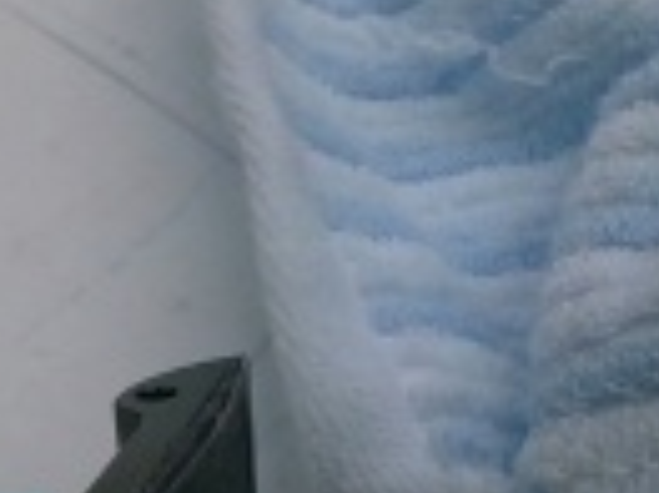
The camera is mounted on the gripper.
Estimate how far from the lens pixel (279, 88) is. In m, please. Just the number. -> 0.166
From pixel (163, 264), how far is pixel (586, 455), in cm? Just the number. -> 7.2
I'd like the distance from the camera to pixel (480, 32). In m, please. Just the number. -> 0.170
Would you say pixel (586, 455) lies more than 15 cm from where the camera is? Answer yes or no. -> No
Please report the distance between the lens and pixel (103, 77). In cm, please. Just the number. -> 17.5
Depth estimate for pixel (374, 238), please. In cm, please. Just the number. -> 14.3
